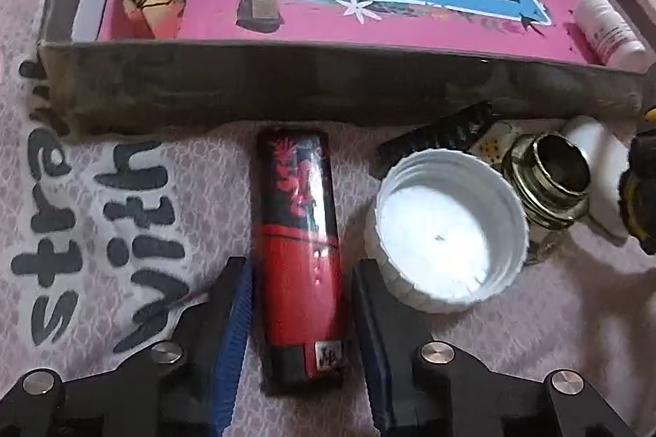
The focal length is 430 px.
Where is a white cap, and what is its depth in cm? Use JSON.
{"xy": [447, 231], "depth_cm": 12.6}
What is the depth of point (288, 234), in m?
0.117
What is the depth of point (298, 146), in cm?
12.9
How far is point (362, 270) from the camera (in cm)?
11.2
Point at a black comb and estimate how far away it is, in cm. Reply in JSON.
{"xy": [436, 135], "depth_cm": 14.6}
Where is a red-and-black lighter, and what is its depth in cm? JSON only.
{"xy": [299, 247], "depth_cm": 11.5}
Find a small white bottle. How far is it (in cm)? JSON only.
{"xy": [610, 30], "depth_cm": 18.4}
